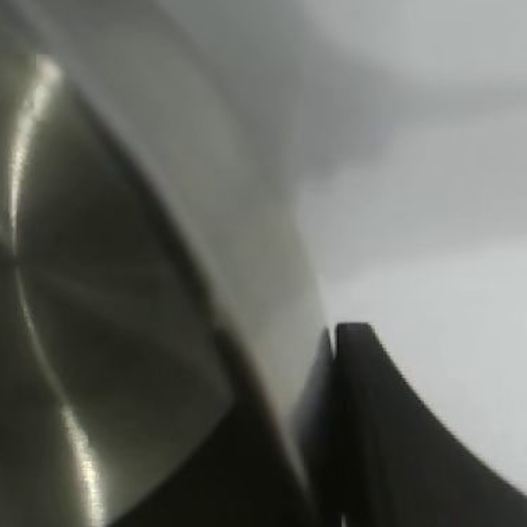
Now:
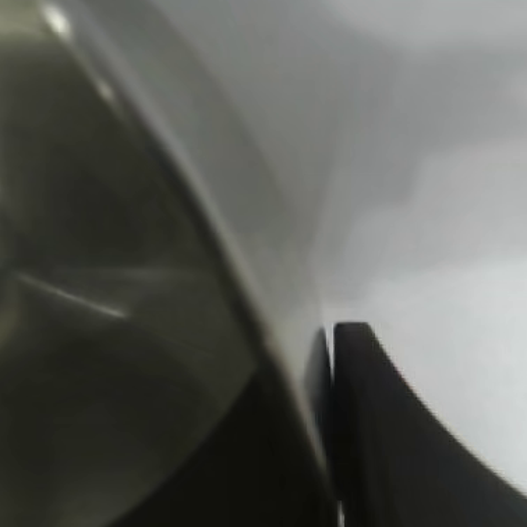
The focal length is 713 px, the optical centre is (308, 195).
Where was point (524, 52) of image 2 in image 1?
[295, 123]
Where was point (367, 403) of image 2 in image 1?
on the gripper
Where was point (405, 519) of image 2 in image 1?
on the gripper
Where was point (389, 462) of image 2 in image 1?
on the gripper
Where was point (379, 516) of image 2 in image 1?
on the gripper
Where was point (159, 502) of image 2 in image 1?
on the gripper
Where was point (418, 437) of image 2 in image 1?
on the gripper
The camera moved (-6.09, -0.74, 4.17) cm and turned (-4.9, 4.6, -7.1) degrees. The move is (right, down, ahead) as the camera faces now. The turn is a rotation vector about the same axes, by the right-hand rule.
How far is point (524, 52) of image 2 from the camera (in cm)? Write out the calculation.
In image 1: (295, 123)
Lens distortion: small
Without the rotation = (295, 123) rotated by (4.9, -4.6, 7.1) degrees = (250, 56)
Shift in x = 250 - 524 = -274 px
Pixels from centre = 250 - 308 = -58 px
Depth = (focal length * move right - pixels from centre * move ahead) / shift = (713 * (-6.09) - (-58) * 4.17) / (-274) = (-4342.17 - (-241.86)) / (-274) = -4100.31 / (-274) = 15.0 cm
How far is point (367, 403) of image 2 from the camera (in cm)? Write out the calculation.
In image 1: it moves with the camera, so can't triangulate
Depth by eye ~ 9.1 cm
